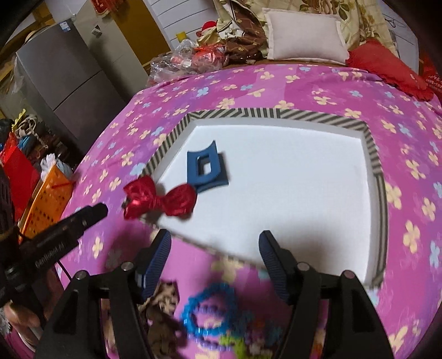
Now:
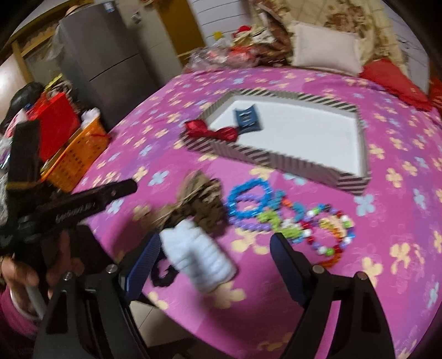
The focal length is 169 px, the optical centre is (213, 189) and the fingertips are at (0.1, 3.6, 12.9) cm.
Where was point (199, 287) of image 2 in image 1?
out of view
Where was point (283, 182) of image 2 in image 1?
[257, 286]
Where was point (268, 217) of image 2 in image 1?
[232, 340]
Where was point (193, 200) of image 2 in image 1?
[146, 309]
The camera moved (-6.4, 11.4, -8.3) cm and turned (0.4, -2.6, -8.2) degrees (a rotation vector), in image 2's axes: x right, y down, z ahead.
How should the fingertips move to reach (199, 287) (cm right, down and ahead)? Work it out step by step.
Match in image 1: out of view, so can't triangulate
Depth by eye ≈ 15.4 cm
Right of the camera ≈ -1.4 cm
Down from the camera ≈ 10.1 cm
From the fingertips = (right, down, depth) - fingertips = (-1.4, 10.1, 15.4) - (0.1, 3.6, 12.9) = (-1.5, 6.5, 2.5) cm
Between the fingers? no
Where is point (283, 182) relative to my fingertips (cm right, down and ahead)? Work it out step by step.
Match in image 1: (257, 286)
Lens distortion: too large to triangulate
Depth by eye ≈ 22.6 cm
Right of the camera ≈ 10.0 cm
Down from the camera ≈ -0.9 cm
From the fingertips = (right, down, depth) - fingertips = (10.0, -0.9, 22.6) - (0.1, 3.6, 12.9) = (9.9, -4.5, 9.7) cm
Between the fingers? no
